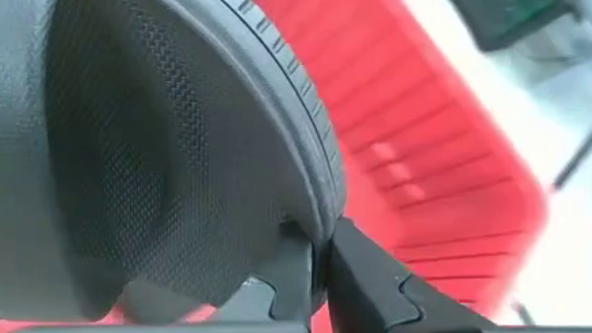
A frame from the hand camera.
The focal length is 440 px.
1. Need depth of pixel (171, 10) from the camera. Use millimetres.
Approximately 91mm.
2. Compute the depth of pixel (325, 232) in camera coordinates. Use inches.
About 3.8in.
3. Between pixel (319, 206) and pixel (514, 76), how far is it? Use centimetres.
Just about 298.9cm.
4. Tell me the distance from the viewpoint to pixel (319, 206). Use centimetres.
Looks like 9.9cm.
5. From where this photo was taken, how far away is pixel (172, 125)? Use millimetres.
It's roughly 109mm from the lens.
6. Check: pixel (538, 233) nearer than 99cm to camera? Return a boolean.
true
